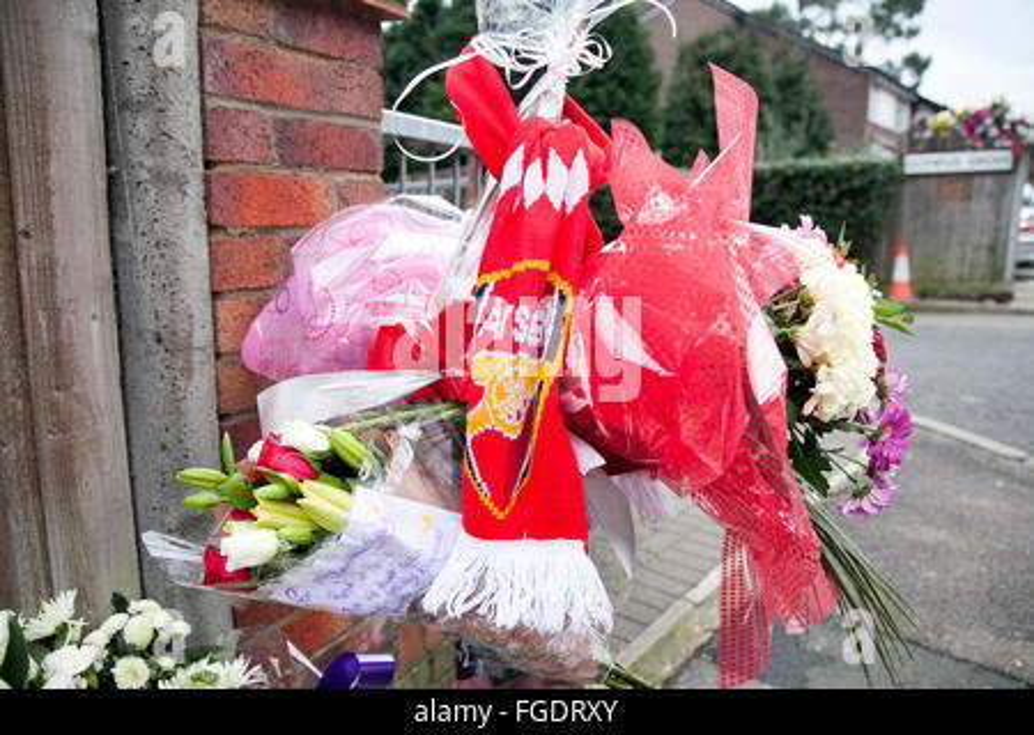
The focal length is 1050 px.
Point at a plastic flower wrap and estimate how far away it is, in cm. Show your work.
Position in the image: (329, 499)
Edges: (173, 573), (456, 439)
Apparent span = sqrt((456 - 173)**2 + (573 - 439)**2) = 313 px
Physical span ~ 30.9 cm
Distance from the camera = focal length * physical span / apparent span = 1050 * 30.9 / 313 = 103.7 cm
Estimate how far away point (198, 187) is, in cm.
133.2
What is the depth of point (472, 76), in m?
1.12
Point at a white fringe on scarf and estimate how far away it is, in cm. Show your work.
Position in the image: (522, 586)
Edges: (435, 577), (610, 598)
Apparent span = sqrt((610 - 435)**2 + (598 - 577)**2) = 176 px
Physical span ~ 16.7 cm
Distance from the camera = focal length * physical span / apparent span = 1050 * 16.7 / 176 = 99.6 cm
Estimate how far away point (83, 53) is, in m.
1.26
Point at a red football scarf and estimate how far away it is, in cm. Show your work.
Position in the image: (522, 370)
Edges: (499, 76), (522, 623)
Apparent span = sqrt((522 - 499)**2 + (623 - 76)**2) = 547 px
Physical span ~ 53.8 cm
Distance from the camera = focal length * physical span / apparent span = 1050 * 53.8 / 547 = 103.3 cm
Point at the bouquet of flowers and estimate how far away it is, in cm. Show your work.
Position in the image: (844, 405)
Edges: (807, 221), (890, 676)
Apparent span = sqrt((890 - 807)**2 + (676 - 221)**2) = 463 px
Physical span ~ 47.2 cm
Distance from the camera = focal length * physical span / apparent span = 1050 * 47.2 / 463 = 107.0 cm
